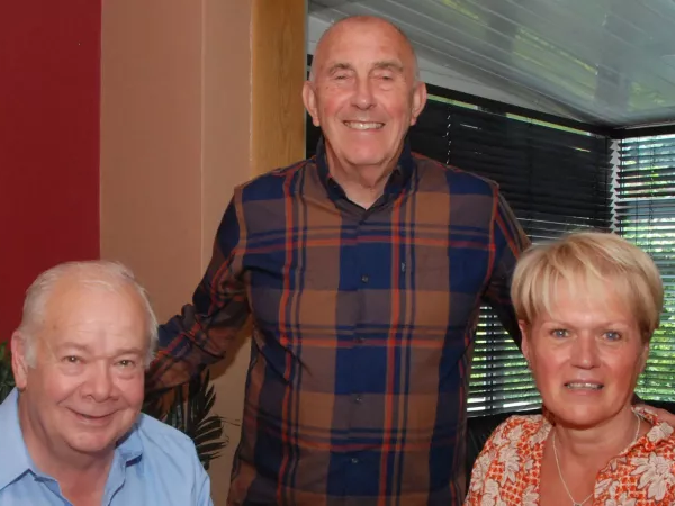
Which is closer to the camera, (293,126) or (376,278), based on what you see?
(376,278)

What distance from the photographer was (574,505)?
1719mm

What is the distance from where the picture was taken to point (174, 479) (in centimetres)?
184

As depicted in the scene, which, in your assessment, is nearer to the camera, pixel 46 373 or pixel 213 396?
pixel 46 373

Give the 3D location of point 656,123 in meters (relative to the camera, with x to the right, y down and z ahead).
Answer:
(2.38, -0.97, 6.93)

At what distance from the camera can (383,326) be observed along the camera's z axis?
2.09 meters

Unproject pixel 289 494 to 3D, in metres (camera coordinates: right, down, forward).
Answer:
(-0.11, 0.55, 2.10)

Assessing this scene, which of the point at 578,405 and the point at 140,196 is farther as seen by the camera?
the point at 140,196

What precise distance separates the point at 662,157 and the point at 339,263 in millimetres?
5500

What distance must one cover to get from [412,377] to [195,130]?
58.6 inches

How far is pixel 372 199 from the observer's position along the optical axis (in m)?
2.15

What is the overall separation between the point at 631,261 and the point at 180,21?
210 cm

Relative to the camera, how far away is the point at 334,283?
2.11 m

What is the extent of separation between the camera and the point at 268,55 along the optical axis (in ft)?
11.0

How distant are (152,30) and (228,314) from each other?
4.86ft

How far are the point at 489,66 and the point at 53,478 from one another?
14.3ft

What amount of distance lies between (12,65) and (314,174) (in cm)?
156

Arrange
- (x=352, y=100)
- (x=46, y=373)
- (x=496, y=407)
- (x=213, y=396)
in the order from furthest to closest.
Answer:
1. (x=496, y=407)
2. (x=213, y=396)
3. (x=352, y=100)
4. (x=46, y=373)

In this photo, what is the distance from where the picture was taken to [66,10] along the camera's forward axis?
3.41 m

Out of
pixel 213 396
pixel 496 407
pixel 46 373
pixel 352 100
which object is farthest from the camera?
pixel 496 407

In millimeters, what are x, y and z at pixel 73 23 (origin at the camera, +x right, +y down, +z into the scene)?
(-998, -871, 3448)

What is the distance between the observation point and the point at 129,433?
1.82m

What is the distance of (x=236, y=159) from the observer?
3.28 metres
